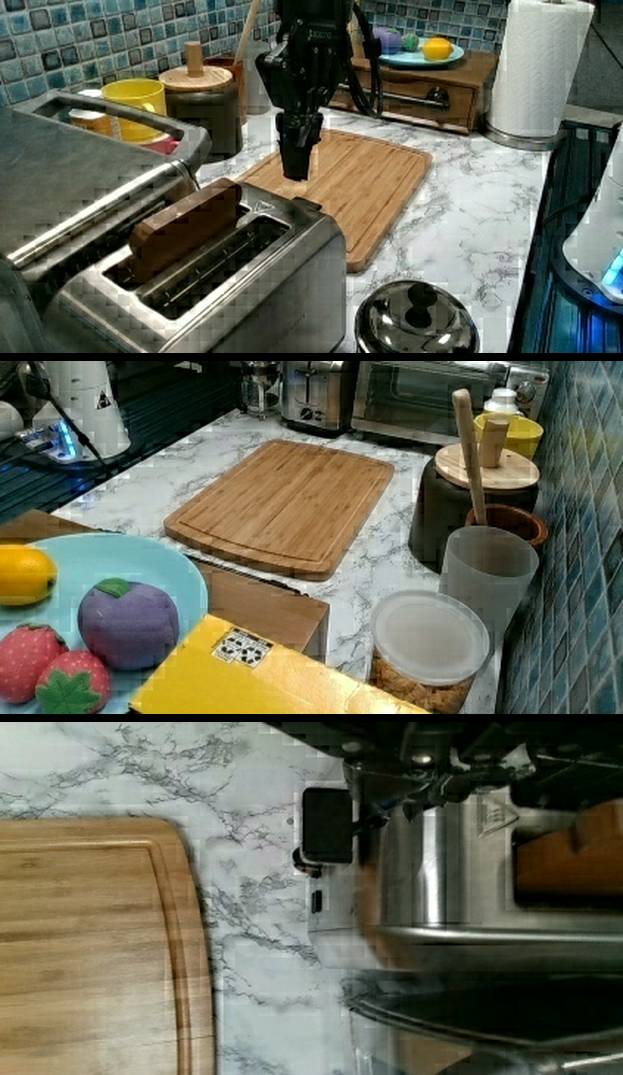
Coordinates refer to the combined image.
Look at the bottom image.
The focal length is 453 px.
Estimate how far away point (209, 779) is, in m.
0.372
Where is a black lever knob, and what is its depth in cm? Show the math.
Pixel: (328, 825)
Opposite edges: (326, 862), (329, 789)
Apparent size = √((329 - 326)² + (862 - 789)²) = 73 px
Real size ≈ 3.8 cm
Distance from the camera = focal length · real size / apparent size = 453 · 3.8 / 73 = 23.6 cm
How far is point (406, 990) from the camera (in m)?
0.388
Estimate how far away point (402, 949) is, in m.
0.215
